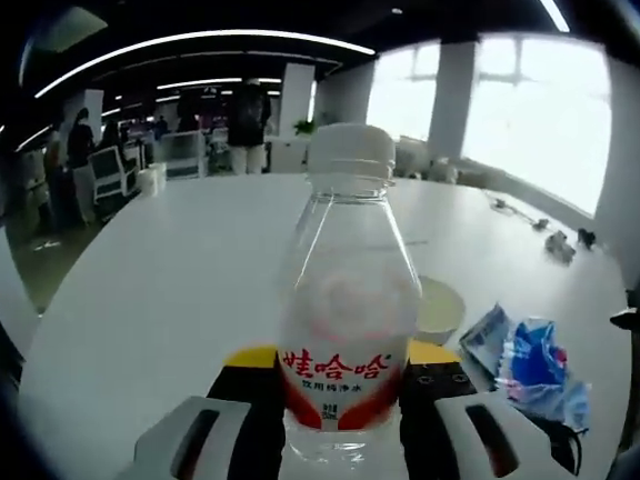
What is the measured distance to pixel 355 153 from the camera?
0.069 metres

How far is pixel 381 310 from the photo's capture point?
69 mm

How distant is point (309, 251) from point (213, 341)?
19.7 cm

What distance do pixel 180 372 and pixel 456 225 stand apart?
67.9cm

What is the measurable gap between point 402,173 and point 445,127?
1.666m

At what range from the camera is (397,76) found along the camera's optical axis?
3138 millimetres

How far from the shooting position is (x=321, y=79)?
5250mm

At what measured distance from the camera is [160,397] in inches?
5.37

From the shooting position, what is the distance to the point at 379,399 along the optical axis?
2.83 inches

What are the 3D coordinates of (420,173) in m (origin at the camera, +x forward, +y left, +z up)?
(2.028, -0.942, 0.631)

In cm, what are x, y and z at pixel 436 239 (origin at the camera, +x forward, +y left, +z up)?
(47.8, -25.6, 0.2)

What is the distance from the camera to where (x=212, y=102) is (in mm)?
2438

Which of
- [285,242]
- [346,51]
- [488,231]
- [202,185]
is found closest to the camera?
[285,242]

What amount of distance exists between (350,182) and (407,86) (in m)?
4.047

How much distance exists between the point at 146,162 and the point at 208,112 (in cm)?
110.4

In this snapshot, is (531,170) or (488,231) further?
(531,170)

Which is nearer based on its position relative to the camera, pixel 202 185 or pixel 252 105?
pixel 202 185

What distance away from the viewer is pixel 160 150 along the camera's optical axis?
2001 mm

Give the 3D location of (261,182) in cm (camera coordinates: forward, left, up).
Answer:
(77.1, 19.9, 19.4)

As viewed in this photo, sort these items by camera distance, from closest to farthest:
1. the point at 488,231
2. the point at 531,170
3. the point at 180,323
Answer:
the point at 180,323 < the point at 488,231 < the point at 531,170

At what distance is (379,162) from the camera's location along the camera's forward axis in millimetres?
70

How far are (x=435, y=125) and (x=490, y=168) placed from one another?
3.367 ft

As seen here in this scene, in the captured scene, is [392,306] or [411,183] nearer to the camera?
[392,306]
